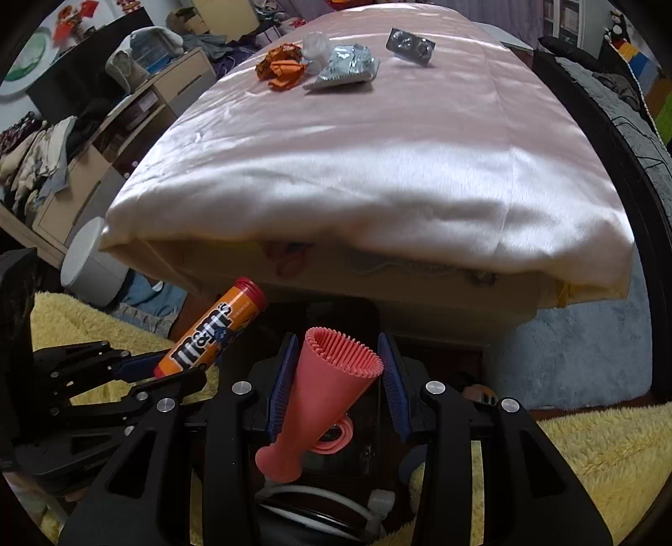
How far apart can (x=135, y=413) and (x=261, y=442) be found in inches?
1.72

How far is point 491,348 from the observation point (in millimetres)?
408

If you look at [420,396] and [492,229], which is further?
[492,229]

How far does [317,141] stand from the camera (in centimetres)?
16.2

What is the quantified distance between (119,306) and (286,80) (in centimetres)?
96.1

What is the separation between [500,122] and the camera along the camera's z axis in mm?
136

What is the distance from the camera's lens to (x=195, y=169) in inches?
7.54

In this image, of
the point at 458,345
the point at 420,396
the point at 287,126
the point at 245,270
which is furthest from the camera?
the point at 458,345

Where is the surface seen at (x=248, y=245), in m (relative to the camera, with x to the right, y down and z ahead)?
(-0.121, -0.044, 0.346)

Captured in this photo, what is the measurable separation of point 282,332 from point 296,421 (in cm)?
19.8

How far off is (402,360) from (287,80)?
0.297m

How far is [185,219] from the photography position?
0.181m

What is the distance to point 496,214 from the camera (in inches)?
4.37

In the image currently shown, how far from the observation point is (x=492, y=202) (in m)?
0.112

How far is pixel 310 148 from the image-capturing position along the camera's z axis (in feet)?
0.521

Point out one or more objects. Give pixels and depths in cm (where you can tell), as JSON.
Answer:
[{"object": "silver bag", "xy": [347, 65], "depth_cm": 18.7}, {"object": "clear blister pack", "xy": [410, 44]}, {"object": "white round bin", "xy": [90, 269]}]

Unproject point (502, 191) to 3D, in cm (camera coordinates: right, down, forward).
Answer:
(8.9, -4.5, 11.1)

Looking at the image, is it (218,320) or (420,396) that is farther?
(218,320)
